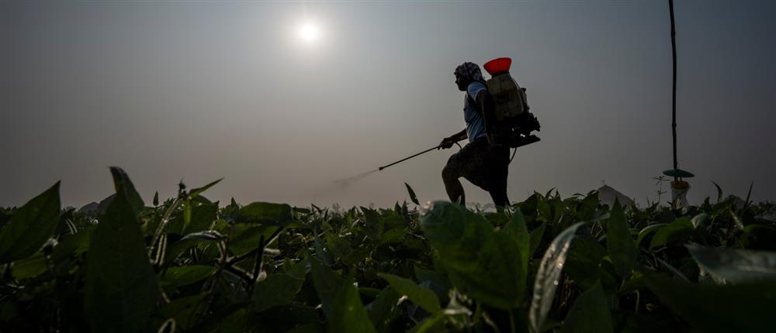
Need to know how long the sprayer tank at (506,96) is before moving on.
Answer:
0.39 meters end to end.
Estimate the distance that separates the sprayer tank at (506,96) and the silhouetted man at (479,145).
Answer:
Roughly 0.49 meters.
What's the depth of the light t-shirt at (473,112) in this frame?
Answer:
About 4.51 meters from the camera.
